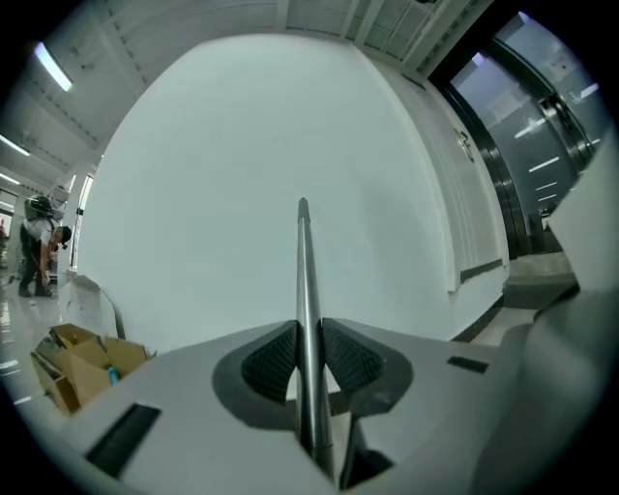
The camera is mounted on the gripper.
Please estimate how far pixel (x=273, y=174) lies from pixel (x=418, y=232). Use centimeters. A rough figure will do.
45
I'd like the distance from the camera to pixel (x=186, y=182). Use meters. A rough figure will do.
0.28
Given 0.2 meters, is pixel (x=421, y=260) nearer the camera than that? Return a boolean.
False
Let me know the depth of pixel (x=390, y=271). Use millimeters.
347
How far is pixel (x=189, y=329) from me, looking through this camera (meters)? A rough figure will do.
0.24
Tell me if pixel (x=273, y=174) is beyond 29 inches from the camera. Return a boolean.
False
